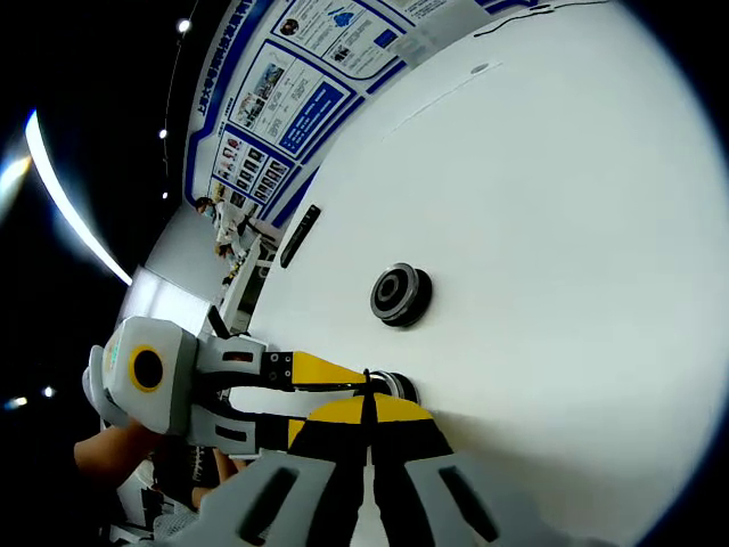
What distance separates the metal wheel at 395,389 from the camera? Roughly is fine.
12 cm.

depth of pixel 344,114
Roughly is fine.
186 cm.

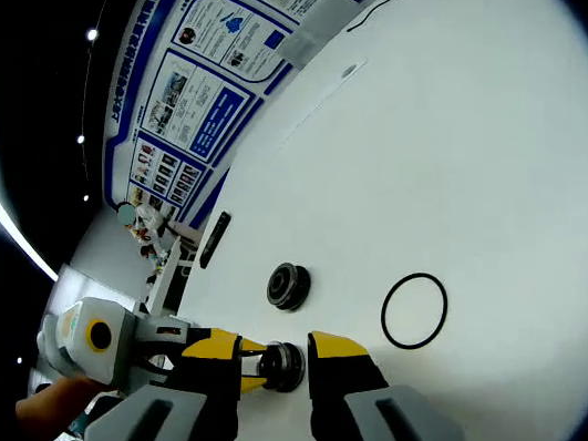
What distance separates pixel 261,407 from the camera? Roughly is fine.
16 cm.

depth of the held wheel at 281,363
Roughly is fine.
15 cm.

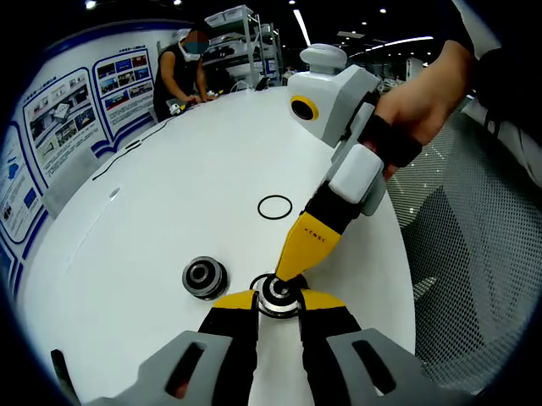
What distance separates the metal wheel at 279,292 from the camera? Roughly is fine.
13 cm.

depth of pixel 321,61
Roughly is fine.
11 cm.

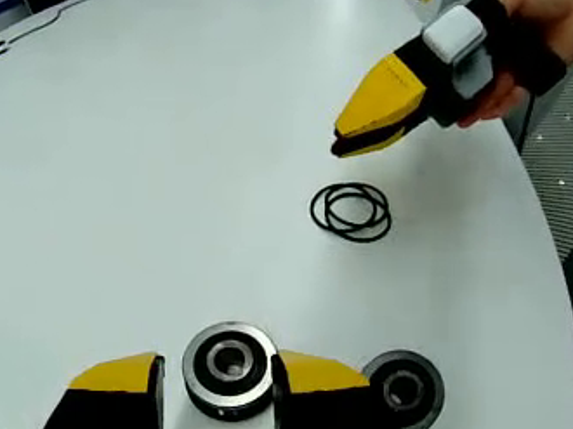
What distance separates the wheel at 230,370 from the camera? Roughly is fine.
15 cm.

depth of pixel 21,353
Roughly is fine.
15 cm.

